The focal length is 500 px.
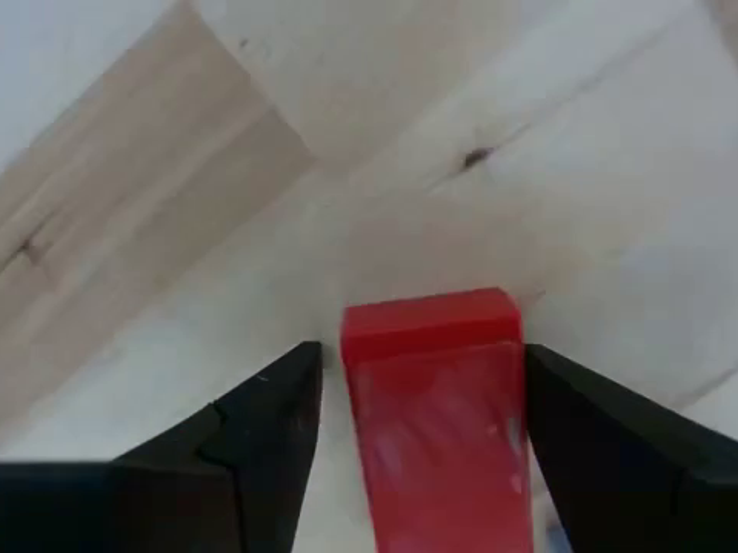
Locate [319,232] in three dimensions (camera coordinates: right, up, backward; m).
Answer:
(-0.010, 0.009, -0.105)

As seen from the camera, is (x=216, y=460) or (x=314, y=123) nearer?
(x=216, y=460)

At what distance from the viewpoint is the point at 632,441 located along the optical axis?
6.6cm

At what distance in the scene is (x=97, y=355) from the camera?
0.112 metres

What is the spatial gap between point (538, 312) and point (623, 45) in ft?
0.182

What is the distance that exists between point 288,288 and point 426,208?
0.034 m

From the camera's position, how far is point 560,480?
0.283ft

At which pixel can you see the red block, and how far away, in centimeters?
[437,407], 9.5 centimeters

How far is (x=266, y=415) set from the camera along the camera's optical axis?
72 millimetres

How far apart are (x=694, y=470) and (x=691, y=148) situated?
71 millimetres

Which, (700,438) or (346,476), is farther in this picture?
(346,476)

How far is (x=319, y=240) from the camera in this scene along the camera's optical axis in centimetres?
10.5

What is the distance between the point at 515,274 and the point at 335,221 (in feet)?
0.132

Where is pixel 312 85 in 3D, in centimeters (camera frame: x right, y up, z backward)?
(-1.1, 3.7, -9.6)

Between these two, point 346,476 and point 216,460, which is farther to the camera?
point 346,476

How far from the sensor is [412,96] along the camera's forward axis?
97 mm

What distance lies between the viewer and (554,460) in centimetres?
8.8

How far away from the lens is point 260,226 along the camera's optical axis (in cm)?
10.4
